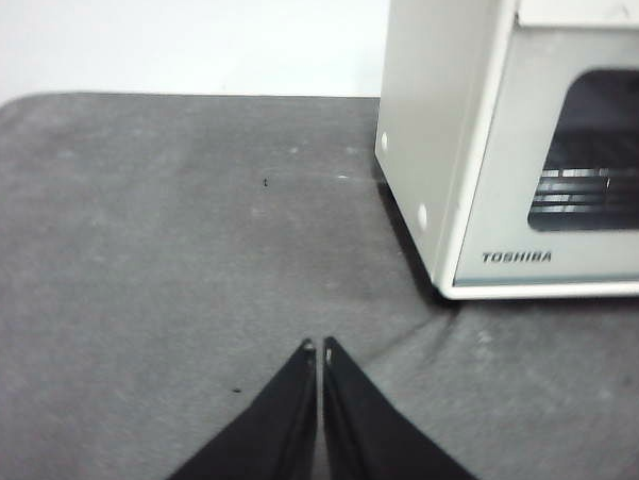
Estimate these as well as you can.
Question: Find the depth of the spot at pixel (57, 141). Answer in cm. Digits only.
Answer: 52.1

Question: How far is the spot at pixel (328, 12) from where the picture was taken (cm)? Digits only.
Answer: 62.6

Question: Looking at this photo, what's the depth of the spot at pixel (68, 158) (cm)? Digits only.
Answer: 48.6

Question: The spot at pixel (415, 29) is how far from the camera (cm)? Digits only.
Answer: 30.9

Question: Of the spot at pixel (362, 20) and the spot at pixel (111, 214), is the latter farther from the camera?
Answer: No.

